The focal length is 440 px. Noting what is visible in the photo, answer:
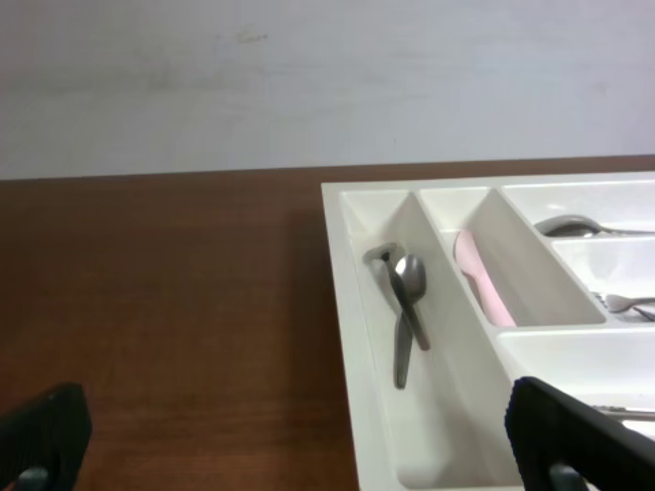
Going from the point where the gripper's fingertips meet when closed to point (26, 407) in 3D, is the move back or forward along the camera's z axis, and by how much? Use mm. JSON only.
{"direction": "back", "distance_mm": 20}

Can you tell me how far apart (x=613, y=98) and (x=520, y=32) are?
16.8 centimetres

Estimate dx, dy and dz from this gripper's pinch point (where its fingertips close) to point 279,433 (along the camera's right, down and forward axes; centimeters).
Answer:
(-2.4, 8.3, 17.9)

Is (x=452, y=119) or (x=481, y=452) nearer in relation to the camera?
(x=481, y=452)

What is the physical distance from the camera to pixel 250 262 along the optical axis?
43.0 centimetres

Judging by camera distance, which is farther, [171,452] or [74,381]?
[74,381]

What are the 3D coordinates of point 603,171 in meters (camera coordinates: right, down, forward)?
(0.367, -0.099, 0.608)

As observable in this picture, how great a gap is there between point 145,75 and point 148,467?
18.46 inches

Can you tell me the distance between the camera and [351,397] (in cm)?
23.6

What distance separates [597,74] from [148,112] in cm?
58.7

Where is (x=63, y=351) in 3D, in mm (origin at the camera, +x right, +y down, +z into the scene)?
(-204, 82, 329)

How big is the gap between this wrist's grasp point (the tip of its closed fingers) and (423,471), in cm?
19.5

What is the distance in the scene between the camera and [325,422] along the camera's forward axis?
11.07 inches

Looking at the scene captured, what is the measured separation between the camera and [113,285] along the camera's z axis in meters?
0.40

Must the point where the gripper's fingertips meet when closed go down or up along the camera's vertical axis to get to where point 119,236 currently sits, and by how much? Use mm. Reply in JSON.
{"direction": "up", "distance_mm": 44}

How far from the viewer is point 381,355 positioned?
32.7 centimetres

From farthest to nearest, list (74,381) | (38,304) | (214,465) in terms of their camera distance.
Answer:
(38,304) > (74,381) > (214,465)

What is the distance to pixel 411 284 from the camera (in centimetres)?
37.9

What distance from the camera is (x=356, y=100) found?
0.58 m

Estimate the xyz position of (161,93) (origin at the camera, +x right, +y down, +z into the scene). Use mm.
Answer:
(-214, -196, 557)

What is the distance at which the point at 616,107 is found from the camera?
2.022 feet

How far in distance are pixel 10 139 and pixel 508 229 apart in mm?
627

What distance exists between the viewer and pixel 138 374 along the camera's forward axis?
0.31 metres

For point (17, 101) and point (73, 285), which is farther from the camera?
point (17, 101)

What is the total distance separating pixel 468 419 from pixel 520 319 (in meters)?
0.11

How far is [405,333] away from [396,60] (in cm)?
37.1

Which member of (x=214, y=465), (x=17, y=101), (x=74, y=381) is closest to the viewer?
(x=214, y=465)
